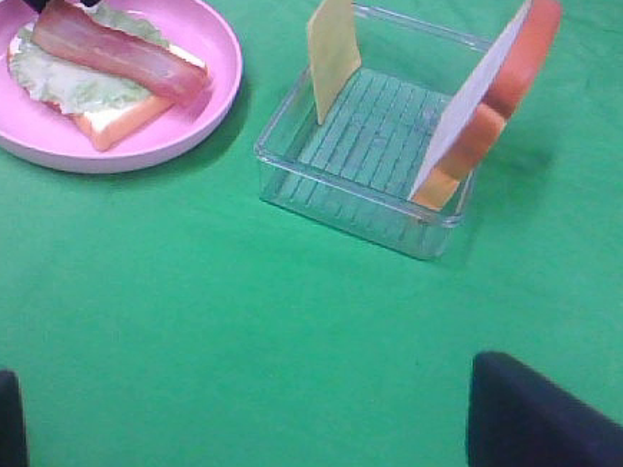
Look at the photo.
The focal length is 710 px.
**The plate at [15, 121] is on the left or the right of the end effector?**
left

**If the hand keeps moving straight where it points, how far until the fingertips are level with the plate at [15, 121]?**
39.2 cm

